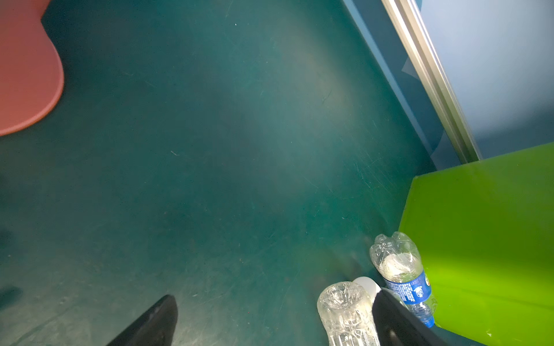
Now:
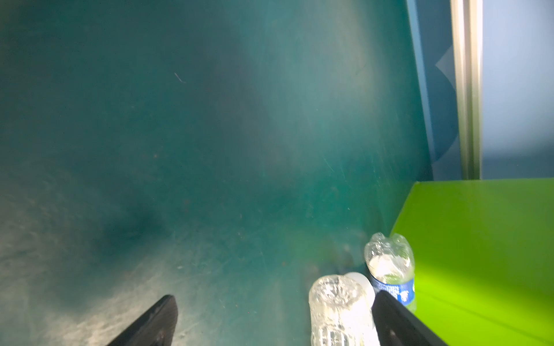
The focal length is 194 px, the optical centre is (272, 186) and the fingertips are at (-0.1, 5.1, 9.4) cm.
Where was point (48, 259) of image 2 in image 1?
[101, 302]
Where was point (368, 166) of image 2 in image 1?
[355, 175]
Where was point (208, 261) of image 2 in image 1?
[217, 286]
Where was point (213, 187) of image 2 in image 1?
[212, 226]
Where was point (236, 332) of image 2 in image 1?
out of view
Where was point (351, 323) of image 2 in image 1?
[358, 325]
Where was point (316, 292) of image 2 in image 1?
[324, 301]
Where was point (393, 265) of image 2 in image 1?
[398, 263]
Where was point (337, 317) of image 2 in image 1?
[344, 321]
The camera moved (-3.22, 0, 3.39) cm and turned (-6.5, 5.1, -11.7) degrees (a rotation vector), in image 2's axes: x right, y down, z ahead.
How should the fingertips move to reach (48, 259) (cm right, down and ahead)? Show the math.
Match in image 1: (101, 302)
Lens distortion: small, but non-square pixels can throw off triangulation
Depth ≈ 9.4 cm
Right of the camera ≈ -11.0 cm
Down from the camera ≈ 3.3 cm
Offset = (right, down, depth) - fingertips = (-11.0, 3.3, 9.4) - (-0.1, 5.1, 9.4) = (-10.9, -1.8, 0.0) cm
Between the fingers? no
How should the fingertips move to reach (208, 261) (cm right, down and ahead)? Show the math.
Match in image 1: (217, 286)
Lens distortion: small
Without the rotation = (217, 286) rotated by (6.5, -5.1, 11.7) degrees = (184, 248)
Disparity in x = 184 - 208 = -24 px
Pixels from centre = 184 - 272 = -88 px
Depth = (focal length · move right - pixels from centre · move ahead) / disparity = (194 · (-3.22) - (-88) · 3.39) / (-24) = (-624.68 - (-298.32)) / (-24) = -326.36 / (-24) = 13.6 cm
Right of the camera ≈ -4.5 cm
Down from the camera ≈ 4.8 cm
Offset = (right, down, depth) - fingertips = (-4.5, 4.8, 13.6) - (-0.1, 5.1, 9.4) = (-4.4, -0.3, 4.2) cm
Between the fingers? no
